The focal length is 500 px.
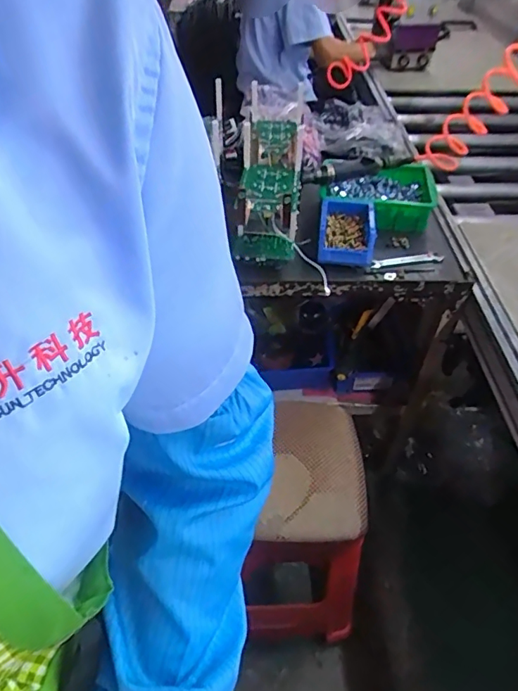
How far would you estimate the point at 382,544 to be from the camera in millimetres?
1509

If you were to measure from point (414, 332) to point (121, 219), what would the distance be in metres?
1.22

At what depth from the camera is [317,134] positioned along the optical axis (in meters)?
1.32

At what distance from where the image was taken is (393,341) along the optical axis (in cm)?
127.9

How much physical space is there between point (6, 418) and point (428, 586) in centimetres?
148.7

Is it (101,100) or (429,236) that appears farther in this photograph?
(429,236)

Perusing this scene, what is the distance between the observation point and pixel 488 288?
0.97 metres

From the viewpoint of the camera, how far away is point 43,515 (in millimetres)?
179

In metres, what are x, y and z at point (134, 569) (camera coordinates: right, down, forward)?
(-0.081, 0.146, 0.327)

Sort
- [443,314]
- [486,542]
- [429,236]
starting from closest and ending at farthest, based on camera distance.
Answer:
[443,314], [429,236], [486,542]

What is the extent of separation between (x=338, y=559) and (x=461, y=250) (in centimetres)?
68.0

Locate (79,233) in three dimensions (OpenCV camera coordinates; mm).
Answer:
(-62, -39, 174)

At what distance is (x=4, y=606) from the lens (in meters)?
0.18

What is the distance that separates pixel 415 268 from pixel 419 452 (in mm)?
603

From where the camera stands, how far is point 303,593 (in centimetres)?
123.5

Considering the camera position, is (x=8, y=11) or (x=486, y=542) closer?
(x=8, y=11)

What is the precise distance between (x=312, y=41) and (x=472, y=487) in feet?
4.82

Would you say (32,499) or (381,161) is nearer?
(32,499)

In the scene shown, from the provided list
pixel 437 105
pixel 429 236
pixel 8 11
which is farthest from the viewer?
pixel 437 105

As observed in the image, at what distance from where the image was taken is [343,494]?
0.90 metres

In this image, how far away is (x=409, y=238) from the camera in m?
1.11

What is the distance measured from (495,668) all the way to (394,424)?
0.63m

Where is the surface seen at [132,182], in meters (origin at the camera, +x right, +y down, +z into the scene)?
(-0.044, -0.056, 0.173)
